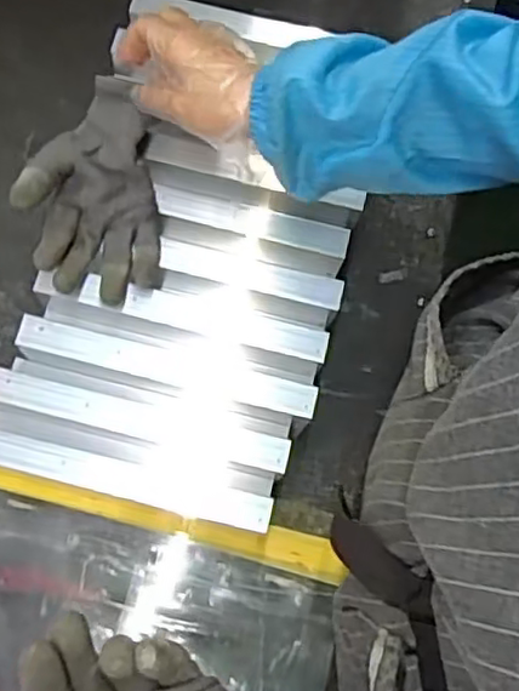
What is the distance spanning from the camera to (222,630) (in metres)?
0.59

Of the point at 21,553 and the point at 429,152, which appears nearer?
the point at 429,152

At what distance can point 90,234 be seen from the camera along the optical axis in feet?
1.83

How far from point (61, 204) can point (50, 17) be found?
30.5cm

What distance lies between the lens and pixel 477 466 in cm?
27.5

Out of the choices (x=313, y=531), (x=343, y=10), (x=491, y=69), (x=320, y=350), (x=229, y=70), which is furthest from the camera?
(x=343, y=10)

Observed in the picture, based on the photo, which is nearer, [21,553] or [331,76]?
[331,76]

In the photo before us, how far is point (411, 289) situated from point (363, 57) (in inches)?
10.76

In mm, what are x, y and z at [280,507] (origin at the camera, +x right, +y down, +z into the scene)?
(18, 137, 624)

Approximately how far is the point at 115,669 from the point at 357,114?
1.112 ft

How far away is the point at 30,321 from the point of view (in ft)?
1.80

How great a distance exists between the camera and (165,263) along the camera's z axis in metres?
0.58

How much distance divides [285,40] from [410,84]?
0.844 feet

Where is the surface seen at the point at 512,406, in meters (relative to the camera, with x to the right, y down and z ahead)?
(0.086, 0.021, 0.254)

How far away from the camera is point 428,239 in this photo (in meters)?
0.70

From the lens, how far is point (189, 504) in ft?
1.72

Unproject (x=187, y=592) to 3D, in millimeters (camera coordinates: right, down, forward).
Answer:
(-59, 200, 594)

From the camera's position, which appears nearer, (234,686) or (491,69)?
(491,69)

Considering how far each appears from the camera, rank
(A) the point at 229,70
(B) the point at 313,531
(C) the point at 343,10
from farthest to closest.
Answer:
(C) the point at 343,10 → (B) the point at 313,531 → (A) the point at 229,70

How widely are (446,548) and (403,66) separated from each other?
0.949ft

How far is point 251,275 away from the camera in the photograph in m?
0.58

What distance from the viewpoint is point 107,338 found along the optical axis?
0.56 meters
